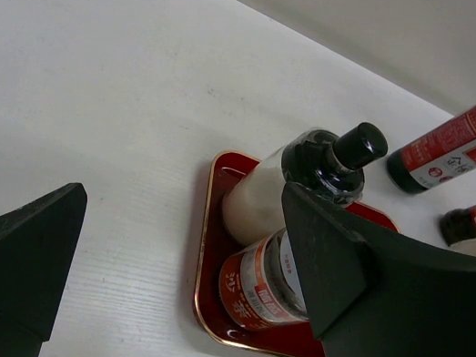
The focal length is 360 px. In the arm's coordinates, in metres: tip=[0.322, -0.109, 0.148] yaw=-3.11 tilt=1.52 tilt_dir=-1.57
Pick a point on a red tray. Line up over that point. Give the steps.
Red tray: pixel (294, 342)
Going straight down, the gripper lands at: (97, 278)
Offset right in the picture ≈ 0.165 m
Offset up in the picture ≈ -0.031 m
Picture right, in the arm's axes = (cos(yaw), sin(yaw)) = (cos(-3.11), sin(-3.11)) = (-1.000, -0.032)
Picture up, in the arm's axes = (-sin(yaw), cos(yaw)) = (0.032, -1.000)
Move = offset right × picture right + offset up × picture up = 0.165 × (-1.000, -0.032) + (-0.031) × (0.032, -1.000) = (-0.166, 0.026) m
Target = tip + move = (0.322, -0.109) + (-0.166, 0.026) = (0.156, -0.083) m
Distance to move = √((-0.166)² + 0.026²) = 0.168 m
Already lined up (within 0.02 m)? 0.168 ≥ 0.02, so no
